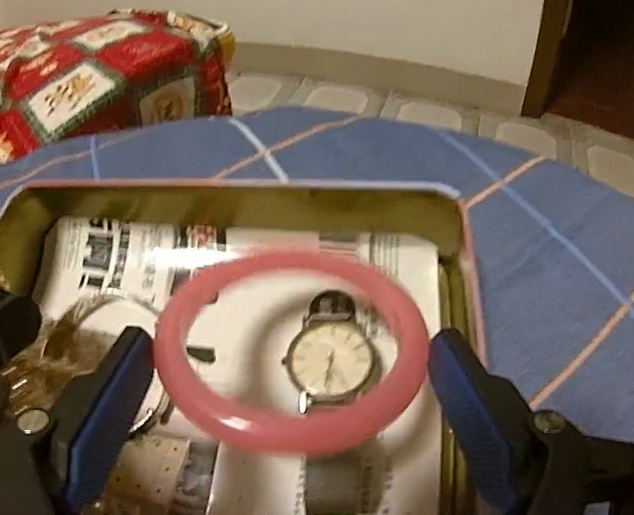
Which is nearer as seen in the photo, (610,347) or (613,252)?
(610,347)

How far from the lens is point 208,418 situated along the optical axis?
10.5cm

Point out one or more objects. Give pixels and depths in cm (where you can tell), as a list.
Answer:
- tin (228,191): 16.8 cm
- pink bangle (292,350)
- wristwatch (332,361): 15.6 cm

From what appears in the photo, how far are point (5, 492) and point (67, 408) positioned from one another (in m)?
0.026

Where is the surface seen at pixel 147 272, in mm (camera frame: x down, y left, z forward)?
(8, 78, 191)

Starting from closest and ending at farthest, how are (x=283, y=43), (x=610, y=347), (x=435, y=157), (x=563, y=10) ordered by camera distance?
1. (x=610, y=347)
2. (x=435, y=157)
3. (x=563, y=10)
4. (x=283, y=43)

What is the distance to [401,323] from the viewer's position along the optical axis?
126 mm

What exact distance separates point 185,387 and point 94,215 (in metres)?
0.124

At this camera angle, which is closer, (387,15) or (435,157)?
(435,157)

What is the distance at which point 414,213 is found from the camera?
0.170 m

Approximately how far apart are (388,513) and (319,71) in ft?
4.602

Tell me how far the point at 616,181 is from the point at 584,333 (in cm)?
116.2

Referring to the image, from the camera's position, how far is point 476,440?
8.4 cm

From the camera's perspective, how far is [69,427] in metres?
0.071

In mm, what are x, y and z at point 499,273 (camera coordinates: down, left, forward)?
(8, -81, 181)

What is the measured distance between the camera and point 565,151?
1.104 meters

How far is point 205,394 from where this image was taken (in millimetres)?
108

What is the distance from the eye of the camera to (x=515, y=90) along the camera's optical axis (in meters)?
1.155
